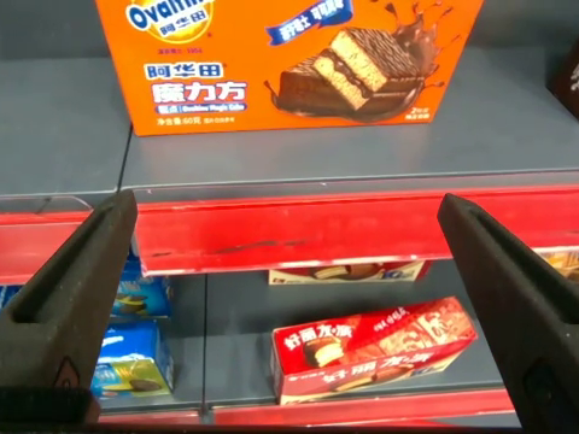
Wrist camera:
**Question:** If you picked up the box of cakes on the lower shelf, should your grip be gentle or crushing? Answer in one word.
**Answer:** Gentle

**Question:** camera-to-spot at (206, 125) minus camera-to-spot at (9, 363)?
**Answer:** 15.5 cm

**Question:** Does the spot at (345, 351) or the spot at (44, 34) sit farther from the camera?
**Answer:** The spot at (345, 351)

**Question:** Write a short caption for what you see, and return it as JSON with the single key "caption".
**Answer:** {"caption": "A robot gripper facing boxed snacks on red-edged store shelves"}

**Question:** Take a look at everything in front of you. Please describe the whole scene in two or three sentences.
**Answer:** Two grey shelves with red front edges hold packaged snacks, and the dark jaws of my gripper reach in from the left and right. On the upper shelf is a large orange Ovaltine box picturing chocolate-coated cake. On the lower shelf are a red box with white Chinese lettering, part of another box behind it, and some blue packages to the left.

**Question:** Depth to the spot at (468, 130), please.
**Answer:** 23.9 cm

**Question:** Which is at a greater distance from the camera, the orange box seen at (288, 60) or the spot at (79, 364)?
**Answer:** The orange box seen at (288, 60)

